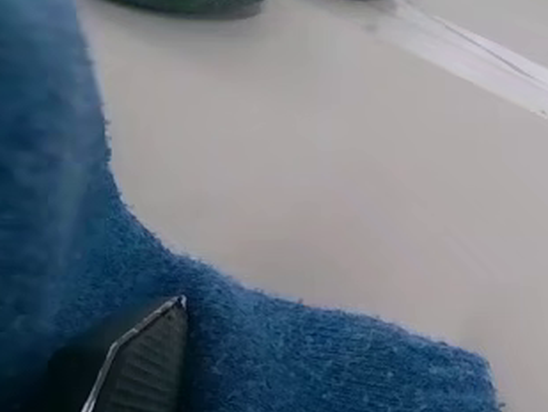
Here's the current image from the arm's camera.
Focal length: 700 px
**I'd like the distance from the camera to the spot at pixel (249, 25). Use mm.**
225 millimetres

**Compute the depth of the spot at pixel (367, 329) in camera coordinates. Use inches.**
4.5 inches

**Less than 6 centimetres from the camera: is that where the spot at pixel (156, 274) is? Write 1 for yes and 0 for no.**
0

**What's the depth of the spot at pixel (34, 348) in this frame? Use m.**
0.071 metres

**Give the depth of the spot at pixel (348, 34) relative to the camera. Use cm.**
24.7 centimetres

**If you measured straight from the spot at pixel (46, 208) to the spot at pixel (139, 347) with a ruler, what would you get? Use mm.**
21 millimetres

